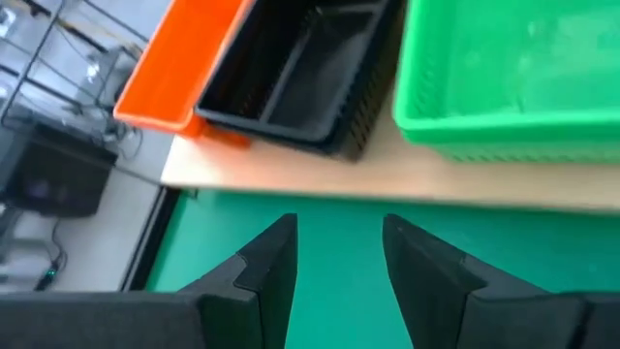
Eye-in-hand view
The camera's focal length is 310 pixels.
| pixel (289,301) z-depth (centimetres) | 9.0 |
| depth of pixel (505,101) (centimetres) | 18.5 |
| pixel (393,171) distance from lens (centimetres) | 21.3 |
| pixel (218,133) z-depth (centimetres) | 25.6 |
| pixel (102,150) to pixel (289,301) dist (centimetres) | 231.6 |
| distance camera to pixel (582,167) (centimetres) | 16.2 |
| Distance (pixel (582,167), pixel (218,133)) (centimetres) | 23.9 |
